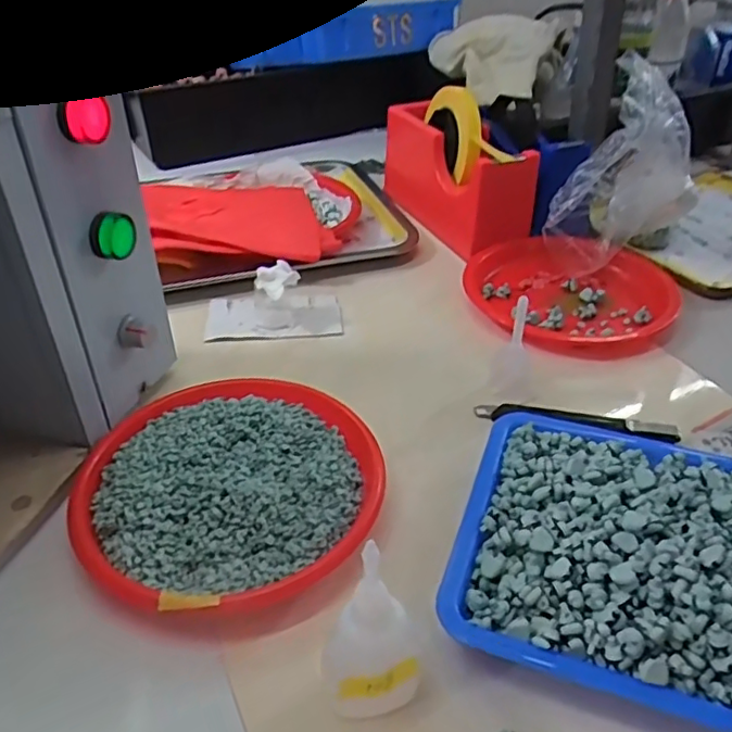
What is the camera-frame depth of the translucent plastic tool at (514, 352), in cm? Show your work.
Opposite edges: (521, 295), (515, 397)
Actual span across the view ≈ 7.4 cm
Apparent span = √((521 - 515)² + (397 - 295)²) = 102 px
Focal length ≈ 650 px
Depth = focal length × actual span / apparent span = 650 × 7.4 / 102 = 47.2 cm
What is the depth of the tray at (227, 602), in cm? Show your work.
Opposite edges: (68, 498), (383, 496)
Actual span across the view ≈ 19.4 cm
Apparent span = √((383 - 68)² + (498 - 496)²) = 315 px
Depth = focal length × actual span / apparent span = 650 × 19.4 / 315 = 40.0 cm
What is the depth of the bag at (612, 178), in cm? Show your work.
Opposite edges: (667, 82), (578, 271)
Actual span across the view ≈ 19.1 cm
Apparent span = √((667 - 578)² + (271 - 82)²) = 209 px
Depth = focal length × actual span / apparent span = 650 × 19.1 / 209 = 59.4 cm
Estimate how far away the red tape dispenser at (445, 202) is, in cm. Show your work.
Opposite edges: (389, 107), (529, 233)
Actual span across the view ≈ 19.6 cm
Apparent span = √((529 - 389)² + (233 - 107)²) = 188 px
Depth = focal length × actual span / apparent span = 650 × 19.6 / 188 = 67.8 cm
